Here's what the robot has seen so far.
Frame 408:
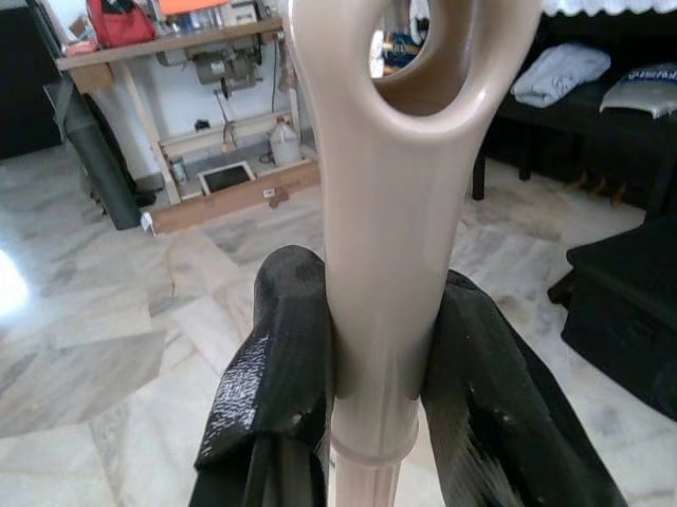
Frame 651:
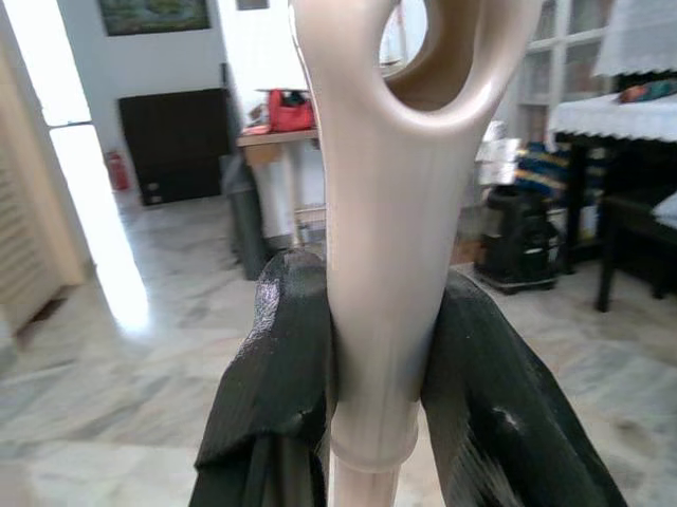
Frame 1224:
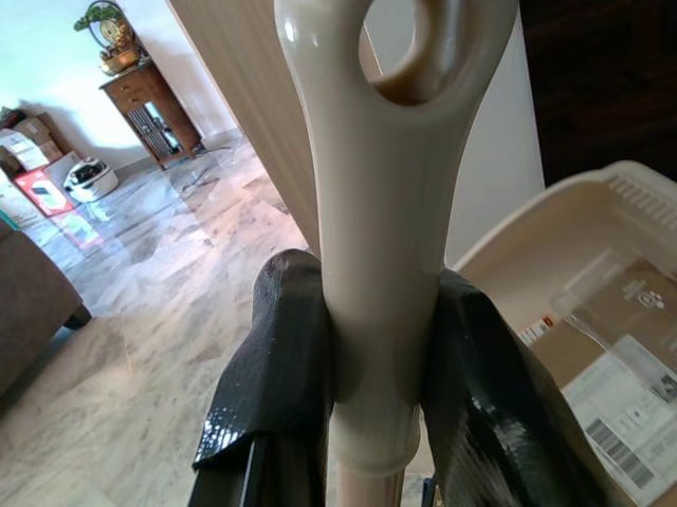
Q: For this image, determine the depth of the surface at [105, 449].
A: 109.2cm from the camera.
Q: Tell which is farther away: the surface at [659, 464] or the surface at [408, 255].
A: The surface at [659, 464] is farther.
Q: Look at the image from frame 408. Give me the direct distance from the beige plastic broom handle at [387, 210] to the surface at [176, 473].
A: Around 99.0cm.
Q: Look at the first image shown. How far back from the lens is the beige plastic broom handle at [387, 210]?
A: Somewhere near 6.2cm.
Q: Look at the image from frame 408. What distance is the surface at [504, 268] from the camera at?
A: The camera is 123.8cm from the surface at [504, 268].
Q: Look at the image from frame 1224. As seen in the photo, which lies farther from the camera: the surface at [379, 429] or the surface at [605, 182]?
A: That's the surface at [605, 182].
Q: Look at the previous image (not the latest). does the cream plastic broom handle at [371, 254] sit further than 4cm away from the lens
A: yep
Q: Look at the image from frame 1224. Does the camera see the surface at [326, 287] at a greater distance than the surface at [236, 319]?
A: nope
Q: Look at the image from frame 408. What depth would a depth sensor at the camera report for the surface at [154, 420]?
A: Roughly 97.4cm.
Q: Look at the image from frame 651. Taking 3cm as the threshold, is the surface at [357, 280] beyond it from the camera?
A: yep
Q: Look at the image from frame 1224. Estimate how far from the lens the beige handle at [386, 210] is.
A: I'd say 6.2cm.
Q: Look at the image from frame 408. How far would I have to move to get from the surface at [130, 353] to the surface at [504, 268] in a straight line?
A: Somewhere around 107.3cm.
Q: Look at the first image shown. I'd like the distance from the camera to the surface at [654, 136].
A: Roughly 94.1cm from the viewpoint.
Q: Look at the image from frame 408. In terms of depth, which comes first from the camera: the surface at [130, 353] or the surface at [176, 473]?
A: The surface at [176, 473], it seems.
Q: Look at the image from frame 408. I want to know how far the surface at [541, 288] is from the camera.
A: I'd say 114.4cm.
